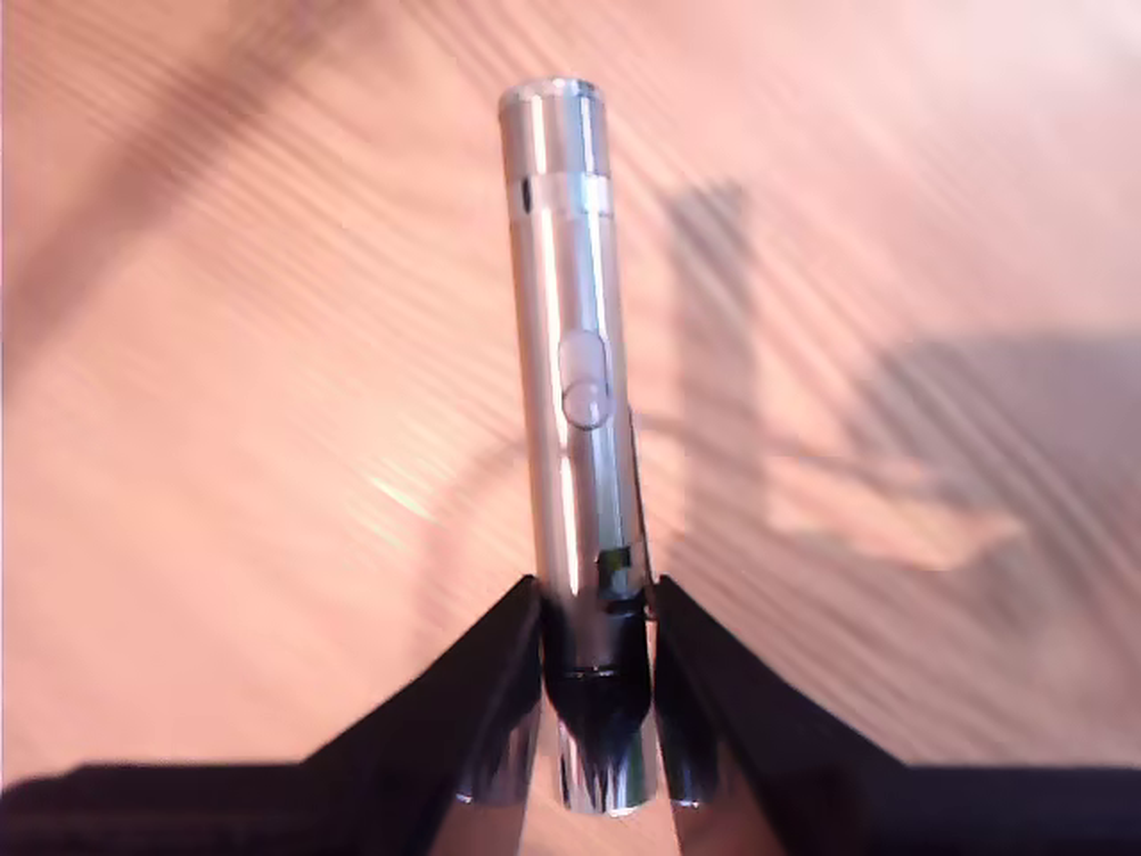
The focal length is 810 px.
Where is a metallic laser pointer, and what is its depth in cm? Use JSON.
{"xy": [566, 355], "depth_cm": 12.6}
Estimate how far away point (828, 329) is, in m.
0.177
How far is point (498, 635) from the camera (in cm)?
10.8
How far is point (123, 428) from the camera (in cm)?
19.6
